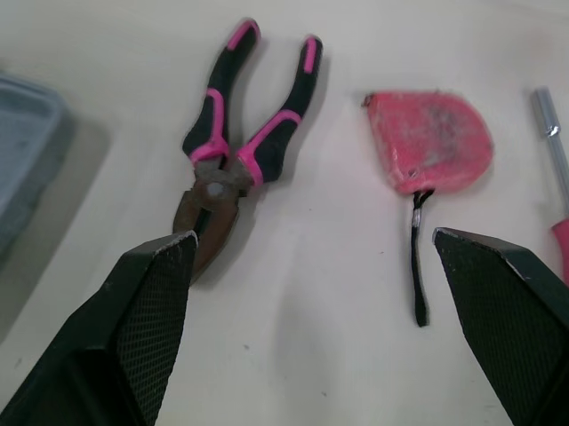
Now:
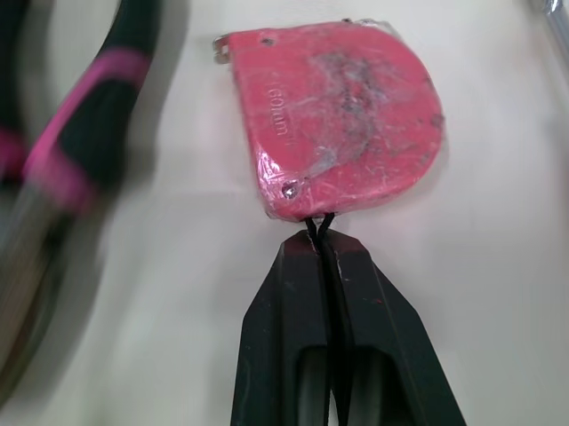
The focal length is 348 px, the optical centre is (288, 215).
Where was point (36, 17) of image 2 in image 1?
[246, 79]
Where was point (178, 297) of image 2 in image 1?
[299, 246]
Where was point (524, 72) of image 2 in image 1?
[527, 168]
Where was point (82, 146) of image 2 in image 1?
[269, 152]
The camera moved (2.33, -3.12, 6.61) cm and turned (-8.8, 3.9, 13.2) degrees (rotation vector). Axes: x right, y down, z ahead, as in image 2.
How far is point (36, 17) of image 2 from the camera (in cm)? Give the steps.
Match in image 1: (246, 79)
Lens distortion: too large to triangulate
Depth by eye ≈ 10.3 cm
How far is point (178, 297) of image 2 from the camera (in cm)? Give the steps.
Match in image 1: (299, 246)
Lens distortion: small
With the camera's turn undone = (299, 246) rotated by (8.8, -3.9, -13.2) degrees = (276, 192)
Shift in y = 192 - 297 = -105 px
Pixels from centre = 192 - 215 = -23 px
Depth = (focal length · move down - pixels from centre · move ahead) / shift = (348 · (-3.12) - (-23) · 6.61) / (-105) = (-1085.76 - (-152.03)) / (-105) = -933.73 / (-105) = 8.9 cm
